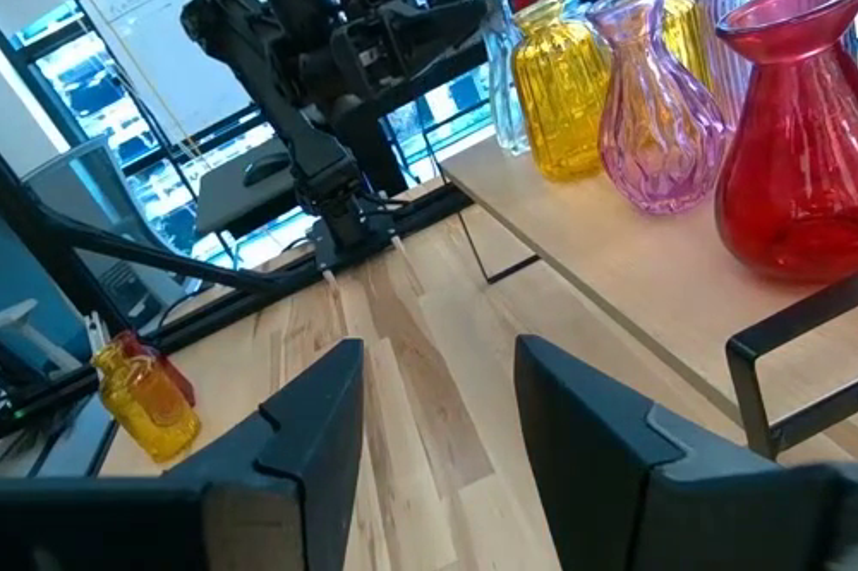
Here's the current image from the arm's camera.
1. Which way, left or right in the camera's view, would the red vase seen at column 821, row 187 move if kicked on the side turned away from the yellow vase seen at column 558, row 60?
left
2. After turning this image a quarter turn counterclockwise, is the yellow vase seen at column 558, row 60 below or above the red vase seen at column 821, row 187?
below
